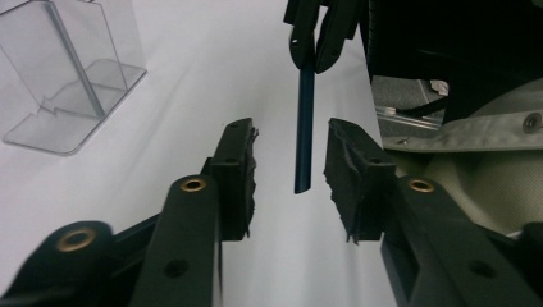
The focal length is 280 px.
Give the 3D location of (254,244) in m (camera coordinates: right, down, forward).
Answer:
(-0.010, 0.060, 0.179)

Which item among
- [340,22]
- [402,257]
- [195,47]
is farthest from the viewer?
[195,47]

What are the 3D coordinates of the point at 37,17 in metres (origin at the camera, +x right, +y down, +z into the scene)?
(-0.133, -0.078, 0.157)

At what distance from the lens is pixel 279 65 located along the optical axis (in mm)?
328

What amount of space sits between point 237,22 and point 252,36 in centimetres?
4.6

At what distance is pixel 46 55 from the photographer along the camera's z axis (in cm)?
16.9

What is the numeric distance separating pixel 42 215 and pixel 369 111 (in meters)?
0.285

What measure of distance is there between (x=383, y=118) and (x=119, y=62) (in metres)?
1.274

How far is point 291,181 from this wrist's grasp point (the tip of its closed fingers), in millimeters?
106

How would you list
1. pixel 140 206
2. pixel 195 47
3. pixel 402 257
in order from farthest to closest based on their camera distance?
1. pixel 195 47
2. pixel 140 206
3. pixel 402 257

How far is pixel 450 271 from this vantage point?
0.166ft

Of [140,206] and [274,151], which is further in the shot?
[274,151]

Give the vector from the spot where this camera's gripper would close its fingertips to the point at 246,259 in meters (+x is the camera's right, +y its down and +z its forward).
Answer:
(-0.025, 0.060, 0.061)

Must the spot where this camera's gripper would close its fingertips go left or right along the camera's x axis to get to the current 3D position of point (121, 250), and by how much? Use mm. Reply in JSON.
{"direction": "left", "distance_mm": 47}

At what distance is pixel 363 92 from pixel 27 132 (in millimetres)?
307

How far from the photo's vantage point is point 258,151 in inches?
9.20

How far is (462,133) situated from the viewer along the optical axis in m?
0.270

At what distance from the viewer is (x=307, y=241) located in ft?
0.608

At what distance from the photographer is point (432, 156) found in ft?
0.989

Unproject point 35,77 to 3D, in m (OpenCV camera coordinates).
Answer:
(-0.141, -0.045, 0.165)

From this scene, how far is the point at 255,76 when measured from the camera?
0.308m

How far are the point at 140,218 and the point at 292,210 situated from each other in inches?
4.07

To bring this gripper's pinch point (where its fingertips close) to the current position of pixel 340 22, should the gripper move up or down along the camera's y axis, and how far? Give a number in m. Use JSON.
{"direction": "up", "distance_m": 0.065}

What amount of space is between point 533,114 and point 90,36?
35.3cm

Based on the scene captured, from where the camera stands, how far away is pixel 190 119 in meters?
0.250

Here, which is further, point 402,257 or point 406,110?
point 406,110

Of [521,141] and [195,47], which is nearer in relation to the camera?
[521,141]
